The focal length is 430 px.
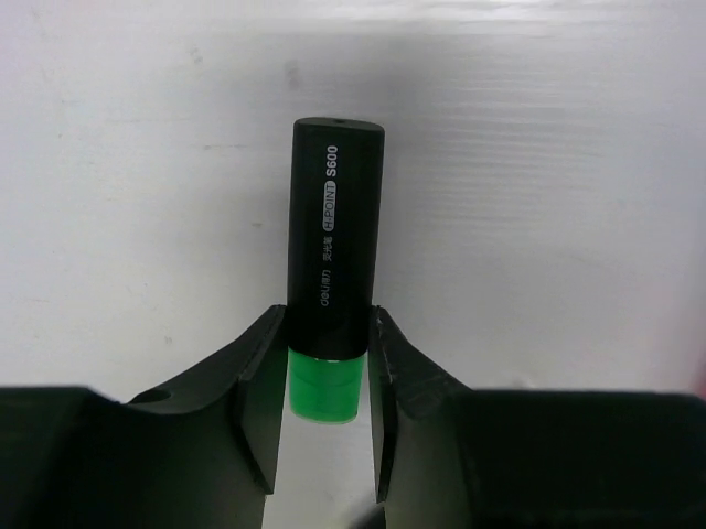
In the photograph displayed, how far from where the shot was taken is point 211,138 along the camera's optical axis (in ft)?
0.480

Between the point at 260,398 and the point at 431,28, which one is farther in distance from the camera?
the point at 431,28

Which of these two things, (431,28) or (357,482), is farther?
(357,482)

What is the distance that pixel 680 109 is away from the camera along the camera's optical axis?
12.5 cm

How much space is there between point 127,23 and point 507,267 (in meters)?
0.149

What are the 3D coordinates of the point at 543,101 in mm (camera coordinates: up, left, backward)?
(50, -60, -129)

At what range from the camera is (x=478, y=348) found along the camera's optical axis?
0.176m

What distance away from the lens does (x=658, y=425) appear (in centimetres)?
3.2

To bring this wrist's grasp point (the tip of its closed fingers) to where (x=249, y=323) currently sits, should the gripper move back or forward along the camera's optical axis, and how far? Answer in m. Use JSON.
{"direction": "forward", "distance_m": 0.034}

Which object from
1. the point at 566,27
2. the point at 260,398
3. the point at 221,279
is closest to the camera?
the point at 260,398

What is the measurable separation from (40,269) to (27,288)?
0.015 meters

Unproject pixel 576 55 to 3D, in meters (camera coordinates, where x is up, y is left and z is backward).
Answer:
(0.061, -0.066, -0.122)

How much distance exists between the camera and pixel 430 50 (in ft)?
0.414

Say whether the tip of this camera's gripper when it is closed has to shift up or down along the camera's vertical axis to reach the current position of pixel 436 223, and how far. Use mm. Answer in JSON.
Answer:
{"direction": "up", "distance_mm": 33}

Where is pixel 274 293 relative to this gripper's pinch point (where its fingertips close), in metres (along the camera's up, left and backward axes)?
(0.007, 0.023, -0.025)

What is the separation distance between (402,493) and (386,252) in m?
0.102

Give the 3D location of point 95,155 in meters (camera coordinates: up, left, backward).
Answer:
(0.041, 0.090, -0.155)

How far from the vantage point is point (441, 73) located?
12.9 cm

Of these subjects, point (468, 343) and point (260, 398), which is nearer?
point (260, 398)

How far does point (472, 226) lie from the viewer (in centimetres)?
15.1

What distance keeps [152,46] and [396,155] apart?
84mm

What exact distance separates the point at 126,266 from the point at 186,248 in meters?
0.030

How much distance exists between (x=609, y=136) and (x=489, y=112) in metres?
0.037

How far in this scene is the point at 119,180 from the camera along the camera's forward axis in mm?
158

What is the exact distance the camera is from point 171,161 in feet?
0.499

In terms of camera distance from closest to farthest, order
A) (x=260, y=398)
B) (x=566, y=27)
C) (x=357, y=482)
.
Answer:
1. (x=260, y=398)
2. (x=566, y=27)
3. (x=357, y=482)

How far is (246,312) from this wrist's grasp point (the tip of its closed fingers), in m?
0.047
